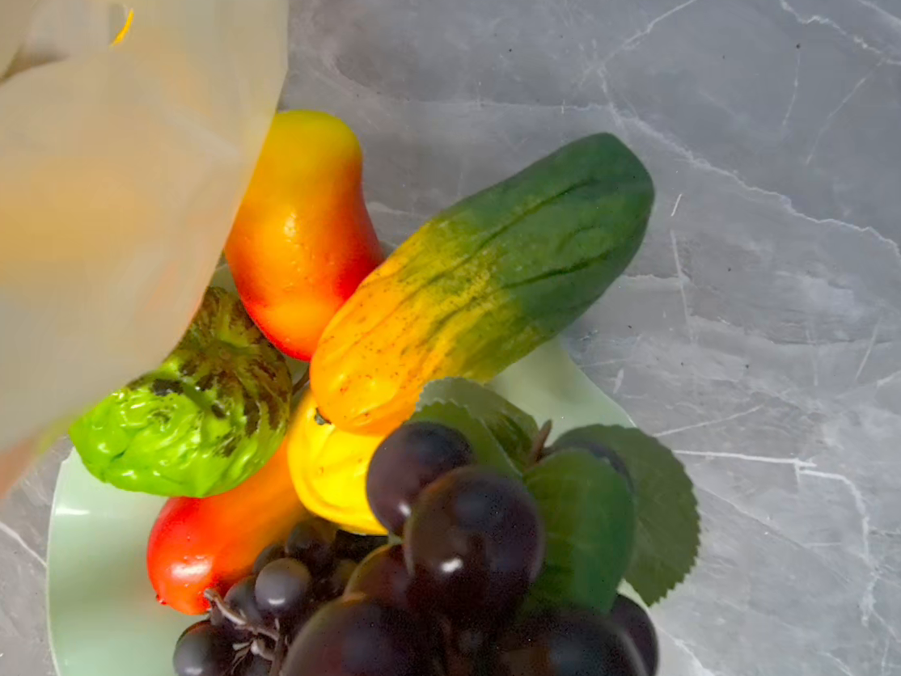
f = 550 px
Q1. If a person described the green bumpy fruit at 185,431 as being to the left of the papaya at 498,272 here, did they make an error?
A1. No

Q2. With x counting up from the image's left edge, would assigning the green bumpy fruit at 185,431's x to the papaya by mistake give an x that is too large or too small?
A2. Too small

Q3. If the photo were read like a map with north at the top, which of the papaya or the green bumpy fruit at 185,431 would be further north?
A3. The papaya

